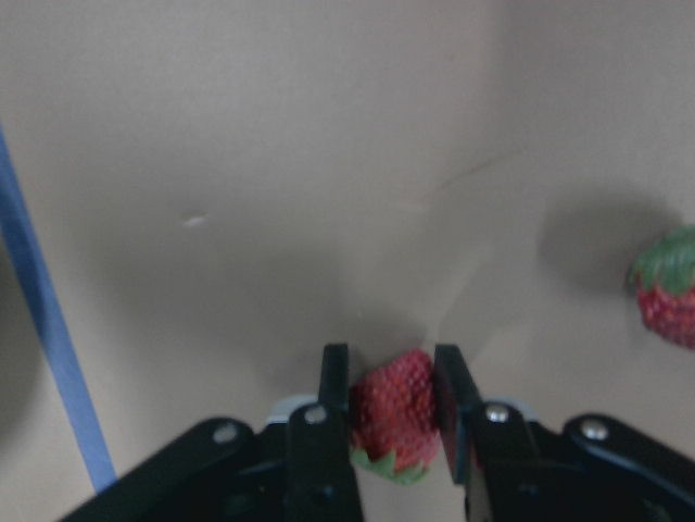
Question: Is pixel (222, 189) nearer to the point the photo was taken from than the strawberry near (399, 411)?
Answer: no

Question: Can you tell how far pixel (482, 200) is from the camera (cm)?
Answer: It's about 16.9 centimeters away.

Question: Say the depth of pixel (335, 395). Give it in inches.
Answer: Roughly 5.2 inches from the viewpoint.

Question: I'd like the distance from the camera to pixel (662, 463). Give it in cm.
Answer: About 9.6 centimeters from the camera.

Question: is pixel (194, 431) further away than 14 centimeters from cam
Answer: no

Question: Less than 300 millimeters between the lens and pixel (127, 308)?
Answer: yes

